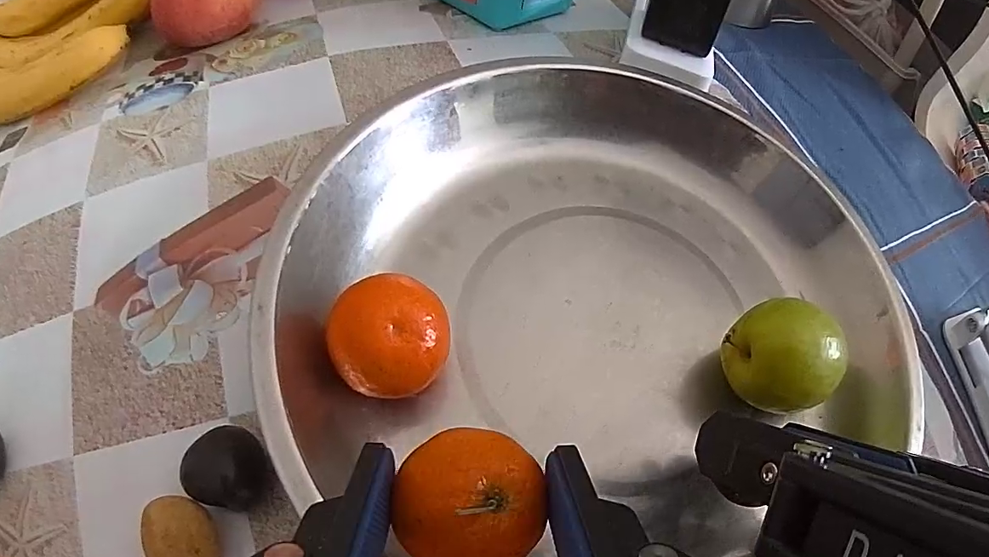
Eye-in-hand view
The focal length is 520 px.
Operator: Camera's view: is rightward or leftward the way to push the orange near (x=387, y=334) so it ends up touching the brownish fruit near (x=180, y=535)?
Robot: Leftward
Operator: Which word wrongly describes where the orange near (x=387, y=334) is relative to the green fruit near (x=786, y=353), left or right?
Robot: Right
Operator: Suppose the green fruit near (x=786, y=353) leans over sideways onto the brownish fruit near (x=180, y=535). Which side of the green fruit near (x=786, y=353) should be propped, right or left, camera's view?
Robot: Left
